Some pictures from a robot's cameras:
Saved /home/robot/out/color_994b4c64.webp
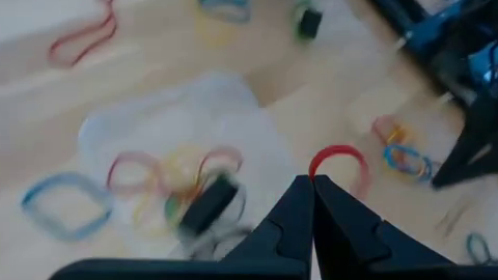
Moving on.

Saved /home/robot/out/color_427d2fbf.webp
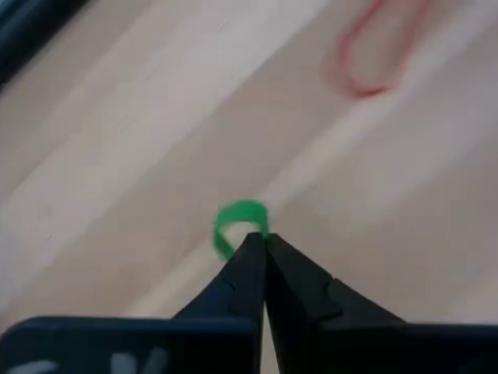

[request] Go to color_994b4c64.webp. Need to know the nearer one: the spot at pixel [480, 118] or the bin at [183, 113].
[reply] The spot at pixel [480, 118]
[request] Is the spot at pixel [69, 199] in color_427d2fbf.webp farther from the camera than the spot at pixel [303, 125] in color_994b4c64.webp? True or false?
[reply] False
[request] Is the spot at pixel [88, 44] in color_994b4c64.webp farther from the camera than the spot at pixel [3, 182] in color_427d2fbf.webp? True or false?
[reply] True
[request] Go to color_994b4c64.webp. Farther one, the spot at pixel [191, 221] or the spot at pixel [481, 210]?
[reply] The spot at pixel [481, 210]
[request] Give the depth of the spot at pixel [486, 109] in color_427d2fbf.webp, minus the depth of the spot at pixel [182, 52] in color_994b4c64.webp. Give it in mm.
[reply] -230 mm
